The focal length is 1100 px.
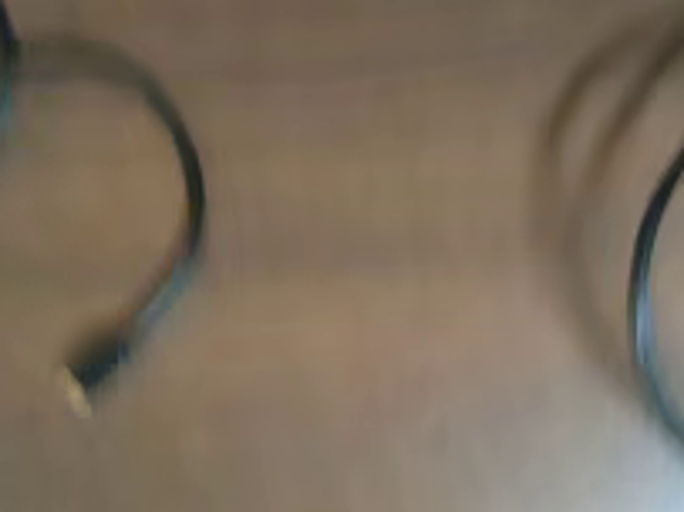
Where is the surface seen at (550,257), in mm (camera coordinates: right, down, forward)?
(79, 1, 415)

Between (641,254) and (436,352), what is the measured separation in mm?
85

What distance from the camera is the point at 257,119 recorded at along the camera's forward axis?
1.371ft

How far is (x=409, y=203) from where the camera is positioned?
416mm

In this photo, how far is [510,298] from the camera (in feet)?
1.362

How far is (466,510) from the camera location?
0.415 meters

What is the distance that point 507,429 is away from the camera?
0.415 meters

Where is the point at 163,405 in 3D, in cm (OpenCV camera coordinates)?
(-6.9, 5.8, 41.8)

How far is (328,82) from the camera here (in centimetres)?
41.7

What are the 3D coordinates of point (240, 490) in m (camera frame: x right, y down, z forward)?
(-0.039, 0.091, 0.417)

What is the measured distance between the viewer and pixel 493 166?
41.6 cm

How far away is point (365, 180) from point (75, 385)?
137 mm

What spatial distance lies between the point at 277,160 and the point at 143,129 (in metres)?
0.053

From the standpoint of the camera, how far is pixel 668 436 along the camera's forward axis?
413mm

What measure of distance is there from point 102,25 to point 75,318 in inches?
4.42

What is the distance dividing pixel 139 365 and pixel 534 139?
173mm

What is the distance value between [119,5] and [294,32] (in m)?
0.068

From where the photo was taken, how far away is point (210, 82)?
1.373 feet
